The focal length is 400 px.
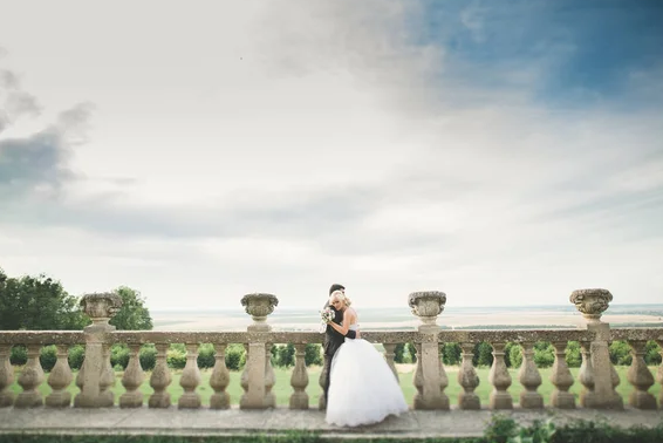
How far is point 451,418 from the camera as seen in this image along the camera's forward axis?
584cm

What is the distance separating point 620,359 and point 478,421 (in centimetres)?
612

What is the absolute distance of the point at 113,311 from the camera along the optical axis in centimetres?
684

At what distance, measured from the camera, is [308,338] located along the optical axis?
6.50 m

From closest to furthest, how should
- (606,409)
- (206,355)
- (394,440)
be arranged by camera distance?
(394,440)
(606,409)
(206,355)

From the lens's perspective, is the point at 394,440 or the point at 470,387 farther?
the point at 470,387

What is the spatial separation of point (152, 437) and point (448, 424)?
405cm

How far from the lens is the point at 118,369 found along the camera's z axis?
518 inches

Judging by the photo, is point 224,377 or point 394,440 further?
point 224,377

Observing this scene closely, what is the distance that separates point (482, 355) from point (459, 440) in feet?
32.1

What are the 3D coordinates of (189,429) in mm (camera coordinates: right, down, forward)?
(-1985, 2906, 5479)

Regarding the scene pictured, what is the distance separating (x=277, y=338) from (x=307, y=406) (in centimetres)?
118

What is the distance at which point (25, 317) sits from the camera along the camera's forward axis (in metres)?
23.8

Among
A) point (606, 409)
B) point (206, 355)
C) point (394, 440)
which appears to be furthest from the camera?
point (206, 355)

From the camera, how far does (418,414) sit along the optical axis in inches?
238

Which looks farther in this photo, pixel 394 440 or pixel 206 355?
pixel 206 355

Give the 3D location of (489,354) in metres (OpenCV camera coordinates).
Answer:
(5.42, 4.60, 13.65)

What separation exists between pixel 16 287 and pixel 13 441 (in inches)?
962

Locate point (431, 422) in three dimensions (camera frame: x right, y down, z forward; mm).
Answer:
(1442, 2903, 5698)

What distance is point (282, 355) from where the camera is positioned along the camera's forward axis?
39.9 feet

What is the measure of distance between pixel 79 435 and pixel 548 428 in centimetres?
596

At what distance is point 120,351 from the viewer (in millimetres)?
12139
